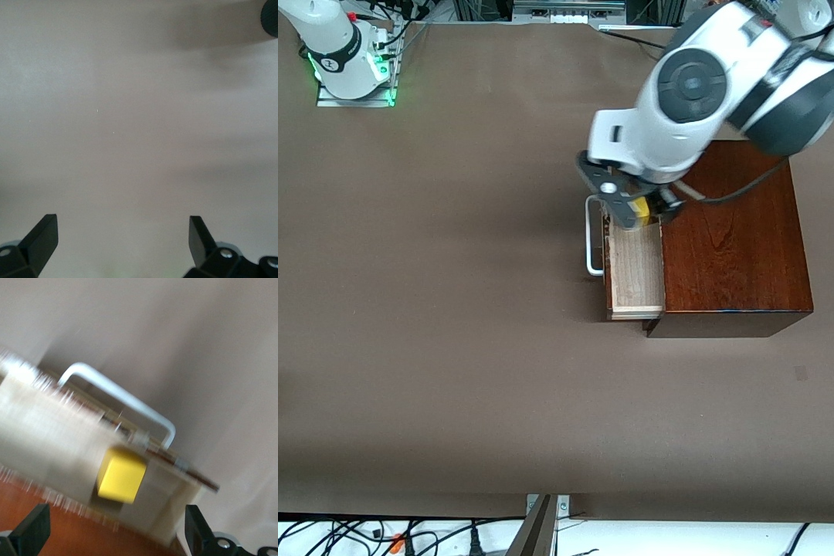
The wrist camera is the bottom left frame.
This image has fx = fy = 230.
How far are you from the yellow block @ [122, 474]? Measure from the fingertips. (in mm) Digits only.
141

